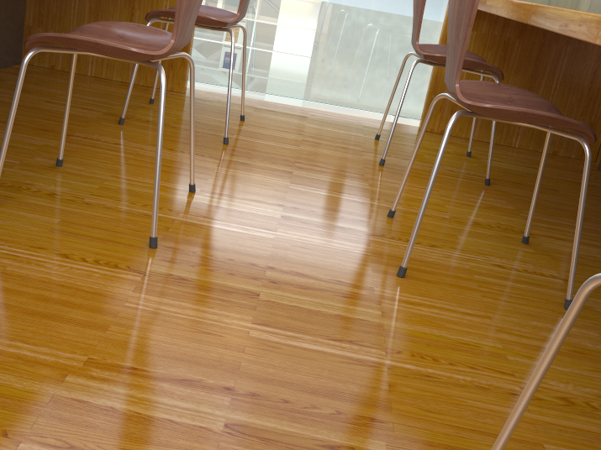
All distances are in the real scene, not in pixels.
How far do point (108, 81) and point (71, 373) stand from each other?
89.1 inches

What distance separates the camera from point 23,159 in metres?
1.93

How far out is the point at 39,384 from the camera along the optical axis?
3.35ft

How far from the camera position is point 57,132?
2227 mm

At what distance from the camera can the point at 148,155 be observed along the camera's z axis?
217cm

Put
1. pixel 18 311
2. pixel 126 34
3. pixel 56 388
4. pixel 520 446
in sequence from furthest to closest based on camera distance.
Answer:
pixel 126 34
pixel 18 311
pixel 520 446
pixel 56 388

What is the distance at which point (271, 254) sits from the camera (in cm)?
162

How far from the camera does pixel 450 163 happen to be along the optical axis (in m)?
2.78

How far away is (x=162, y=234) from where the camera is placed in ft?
5.30

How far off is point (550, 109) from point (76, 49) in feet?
3.65

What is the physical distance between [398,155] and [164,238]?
4.45ft

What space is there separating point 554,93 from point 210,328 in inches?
94.8

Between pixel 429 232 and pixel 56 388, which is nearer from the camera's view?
pixel 56 388

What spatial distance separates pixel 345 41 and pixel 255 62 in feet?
1.32

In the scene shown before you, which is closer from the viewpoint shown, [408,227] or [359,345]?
[359,345]

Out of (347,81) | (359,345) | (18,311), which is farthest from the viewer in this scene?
(347,81)

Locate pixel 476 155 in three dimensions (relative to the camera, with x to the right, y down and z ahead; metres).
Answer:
(0.69, -0.28, 2.99)

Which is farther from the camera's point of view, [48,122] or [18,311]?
[48,122]

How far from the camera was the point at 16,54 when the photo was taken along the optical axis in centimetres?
306

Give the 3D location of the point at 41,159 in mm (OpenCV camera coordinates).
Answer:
(-692, -173, 1947)

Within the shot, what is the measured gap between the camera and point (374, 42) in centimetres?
321

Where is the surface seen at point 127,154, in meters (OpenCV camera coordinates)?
(-0.50, -0.20, 2.13)

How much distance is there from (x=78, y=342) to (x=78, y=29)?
884 millimetres
